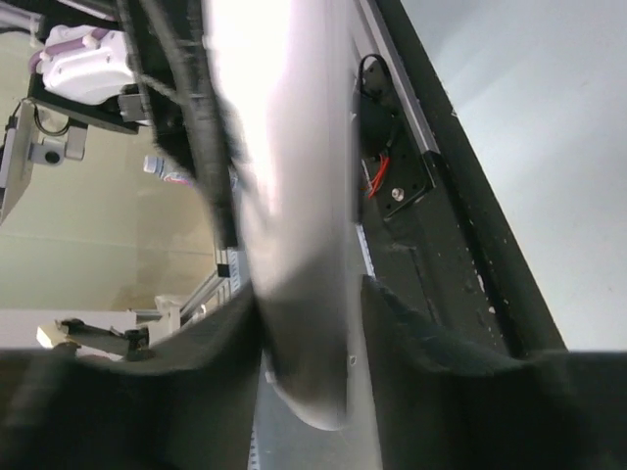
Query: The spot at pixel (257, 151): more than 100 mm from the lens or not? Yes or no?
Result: no
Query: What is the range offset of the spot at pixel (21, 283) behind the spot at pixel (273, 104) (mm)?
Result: approx. 1379 mm
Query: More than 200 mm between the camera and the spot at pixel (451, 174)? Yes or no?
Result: yes
